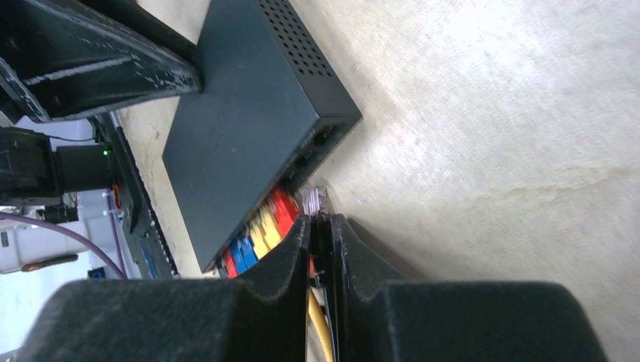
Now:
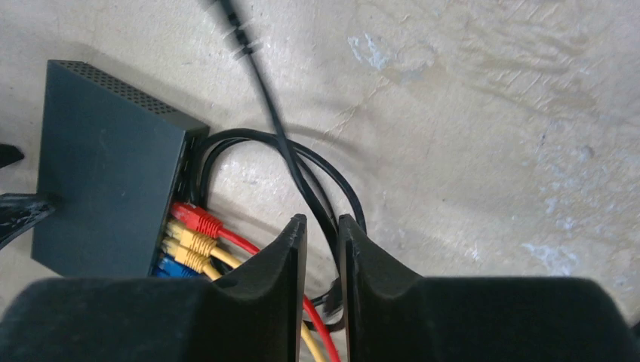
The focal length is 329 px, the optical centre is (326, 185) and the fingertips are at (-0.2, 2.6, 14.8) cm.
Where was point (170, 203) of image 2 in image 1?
[272, 188]
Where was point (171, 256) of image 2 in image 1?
[252, 242]
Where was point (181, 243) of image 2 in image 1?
[265, 238]
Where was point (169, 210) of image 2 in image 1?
[268, 194]
